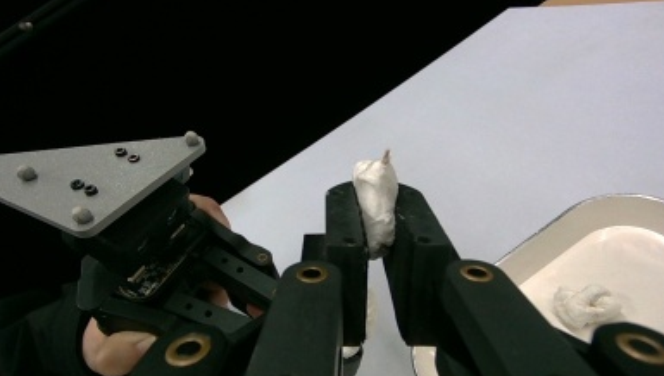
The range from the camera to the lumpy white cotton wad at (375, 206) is 4.1 inches.
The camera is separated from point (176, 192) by 6.8 inches.
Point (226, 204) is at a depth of 19.2 inches.
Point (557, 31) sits 15.6 inches from the camera.
